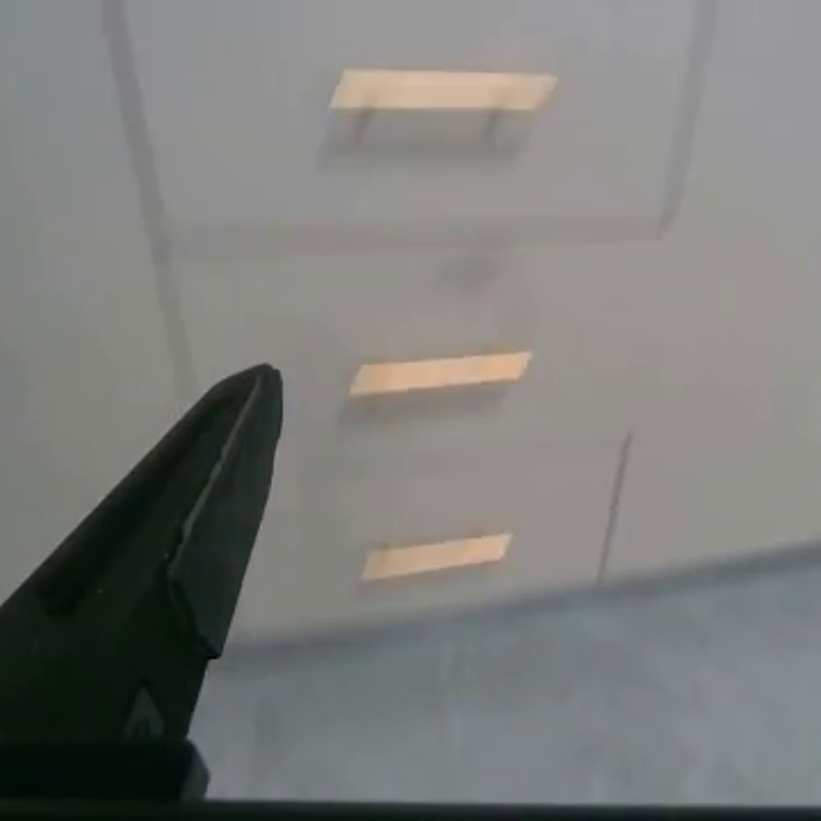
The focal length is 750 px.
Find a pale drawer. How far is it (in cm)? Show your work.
Location: (286, 167)
Edges: (149, 123), (678, 123)
Size in pixels = 678 − 149 = 529 px
Real size ≈ 37.3 cm
Depth = focal length × real size ÷ size in pixels = 750 × 37.3 ÷ 529 = 52.9 cm
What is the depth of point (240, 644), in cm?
72.2
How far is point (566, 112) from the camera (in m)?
0.547
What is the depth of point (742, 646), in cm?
93.0
